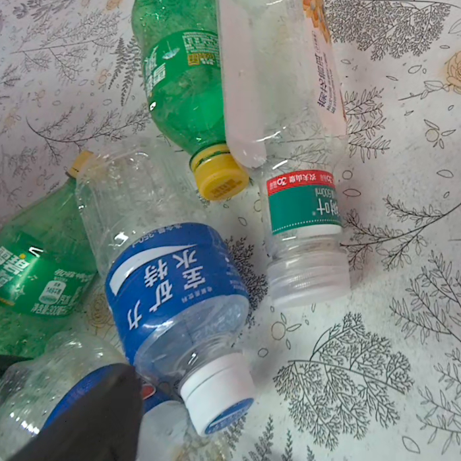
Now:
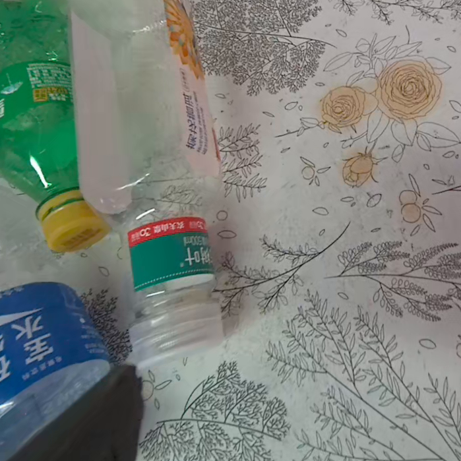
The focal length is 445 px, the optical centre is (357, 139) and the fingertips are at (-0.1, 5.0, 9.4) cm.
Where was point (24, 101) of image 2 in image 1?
[181, 65]
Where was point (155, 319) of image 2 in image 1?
[289, 261]
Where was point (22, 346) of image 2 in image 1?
[181, 274]
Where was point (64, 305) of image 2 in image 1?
[213, 244]
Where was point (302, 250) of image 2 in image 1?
[426, 212]
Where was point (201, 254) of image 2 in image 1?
[330, 205]
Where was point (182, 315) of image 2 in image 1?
[313, 260]
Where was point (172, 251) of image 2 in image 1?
[305, 200]
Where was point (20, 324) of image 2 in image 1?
[179, 255]
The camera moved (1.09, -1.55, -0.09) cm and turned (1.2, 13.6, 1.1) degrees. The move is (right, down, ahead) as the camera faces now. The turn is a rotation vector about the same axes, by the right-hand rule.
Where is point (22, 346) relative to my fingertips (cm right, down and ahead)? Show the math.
Same point in image 1: (181, 274)
Lens distortion: small
With the camera's turn undone = (181, 274) rotated by (-1.2, -13.6, -1.1) degrees = (45, 309)
Shift in y = 309 - 346 = -37 px
Pixels from centre = 309 - 139 = 170 px
Depth = (focal length * move down - pixels from centre * move ahead) / shift = (445 * (-1.55) - 170 * (-0.09)) / (-37) = (-689.75 - (-15.3)) / (-37) = -674.45 / (-37) = 18.2 cm
Right of the camera ≈ -13.7 cm
Down from the camera ≈ 8.0 cm
From the fingertips = (right, down, depth) - fingertips = (-13.7, 8.0, 18.2) - (-0.1, 5.0, 9.4) = (-13.6, 3.0, 8.8) cm
Between the fingers? no
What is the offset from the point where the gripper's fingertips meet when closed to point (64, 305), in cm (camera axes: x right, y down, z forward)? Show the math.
Same point in image 1: (213, 244)
Lens distortion: small, but non-square pixels can throw off triangulation
Estimated depth ≈ 21.7 cm
Right of the camera ≈ -14.3 cm
Down from the camera ≈ 7.6 cm
From the fingertips = (right, down, depth) - fingertips = (-14.3, 7.6, 21.7) - (-0.1, 5.0, 9.4) = (-14.2, 2.6, 12.3) cm
Between the fingers? no
